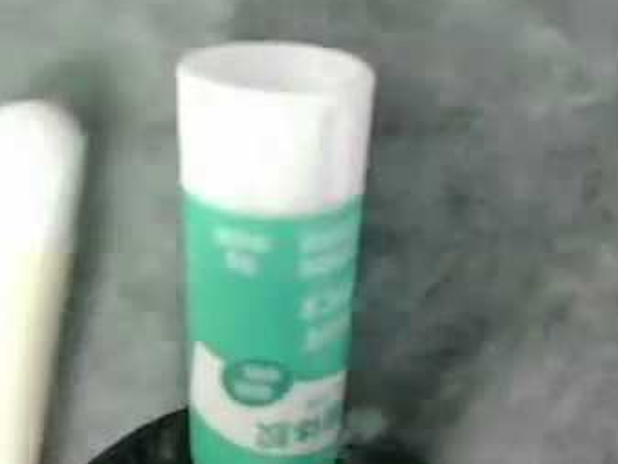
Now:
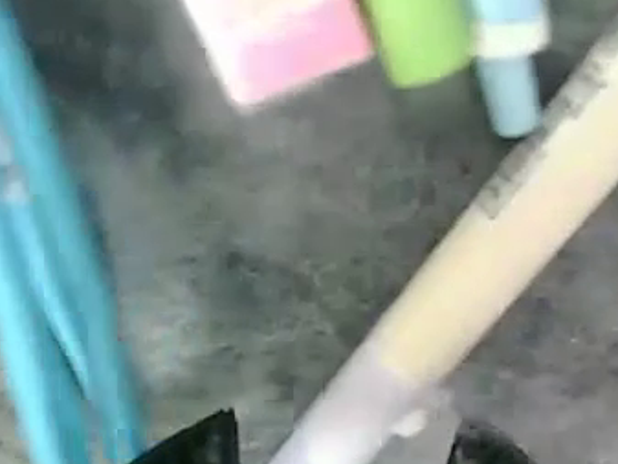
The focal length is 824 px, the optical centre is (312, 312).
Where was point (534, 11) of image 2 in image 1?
out of view
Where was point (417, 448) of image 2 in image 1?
out of view
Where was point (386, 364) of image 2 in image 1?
out of view
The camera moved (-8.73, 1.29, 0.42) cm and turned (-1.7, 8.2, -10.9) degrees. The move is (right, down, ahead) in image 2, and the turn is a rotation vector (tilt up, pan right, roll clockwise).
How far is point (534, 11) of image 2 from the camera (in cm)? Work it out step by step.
In image 1: out of view, so can't triangulate
Depth by eye ≈ 8.8 cm
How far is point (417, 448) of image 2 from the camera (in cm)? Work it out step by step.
In image 1: out of view, so can't triangulate
Depth by eye ≈ 13.2 cm
